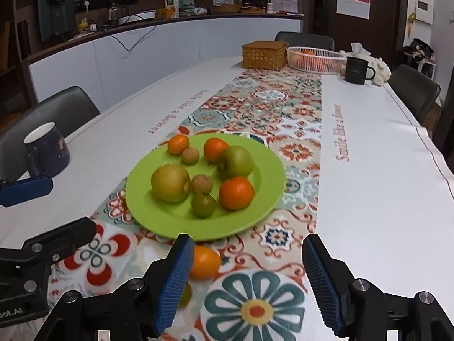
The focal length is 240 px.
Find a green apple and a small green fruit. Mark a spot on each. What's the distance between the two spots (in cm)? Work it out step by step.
Green apple: at (235, 163), depth: about 29.8 cm
Small green fruit: at (203, 205), depth: about 26.3 cm
Difference in the image plane: about 6.0 cm
Depth difference = 29.8 - 26.3 = 3.5 cm
Straight-line distance = sqrt(difference in the image plane^2 + depth difference^2) = sqrt(6.0^2 + 3.5^2) = 6.9 cm
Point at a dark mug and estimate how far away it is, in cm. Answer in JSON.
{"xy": [46, 149], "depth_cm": 31.6}
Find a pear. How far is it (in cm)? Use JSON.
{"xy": [171, 183], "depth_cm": 26.9}
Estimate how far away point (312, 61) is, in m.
0.826
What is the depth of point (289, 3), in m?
1.691
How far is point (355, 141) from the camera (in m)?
0.433
